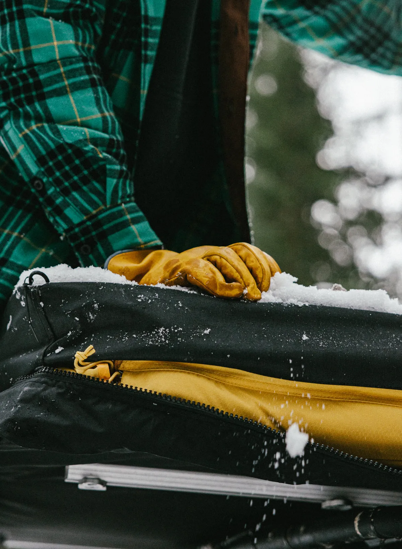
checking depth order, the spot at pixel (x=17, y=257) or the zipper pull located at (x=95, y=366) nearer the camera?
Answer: The zipper pull located at (x=95, y=366).
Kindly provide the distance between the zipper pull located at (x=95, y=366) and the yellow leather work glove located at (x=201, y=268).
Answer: Approx. 15.8 cm.
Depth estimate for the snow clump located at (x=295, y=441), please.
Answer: Approx. 73.7 cm.
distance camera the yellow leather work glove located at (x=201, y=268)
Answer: Approx. 82.9 cm.
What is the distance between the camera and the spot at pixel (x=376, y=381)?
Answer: Approx. 78.0 cm.
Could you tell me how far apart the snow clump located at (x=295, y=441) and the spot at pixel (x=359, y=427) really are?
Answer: Approx. 6.8 cm.
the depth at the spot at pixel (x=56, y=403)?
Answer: Approx. 73.2 cm.
